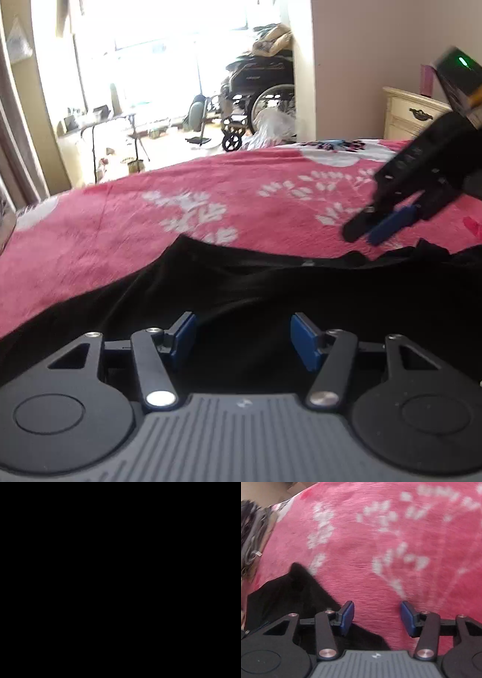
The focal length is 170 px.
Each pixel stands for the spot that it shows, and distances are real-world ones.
the spot at pixel x=380, y=526–the spot at pixel x=316, y=601 distance	5.3in
the spot at pixel x=259, y=550 observed depth	18.6in
the spot at pixel x=277, y=517 distance to camera	20.2in
the spot at pixel x=454, y=617 camera distance	5.1in
the spot at pixel x=396, y=655 camera distance	2.4in
the spot at pixel x=309, y=607 z distance from camera	9.1in
